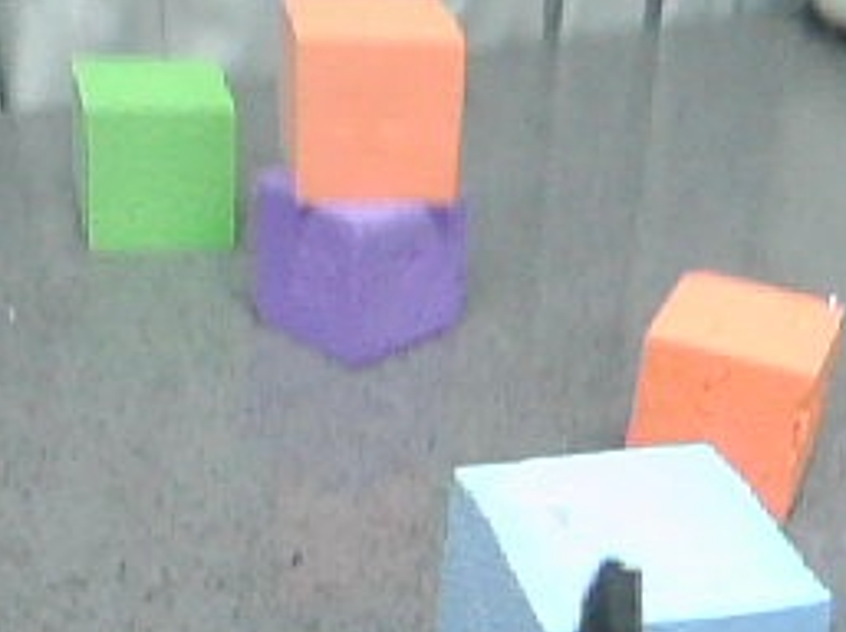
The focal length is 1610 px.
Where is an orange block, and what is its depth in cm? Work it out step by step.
Position in the image: (739, 367)
Edge pixels: (642, 371), (822, 411)
Span in the image = sqrt((822 - 642)**2 + (411 - 371)**2) = 184 px
True span ~ 6.1 cm
Depth = focal length * true span / span in the image = 1610 * 6.1 / 184 = 53.4 cm
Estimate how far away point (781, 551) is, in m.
0.323
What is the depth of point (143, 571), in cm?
49.1
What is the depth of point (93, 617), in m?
0.468
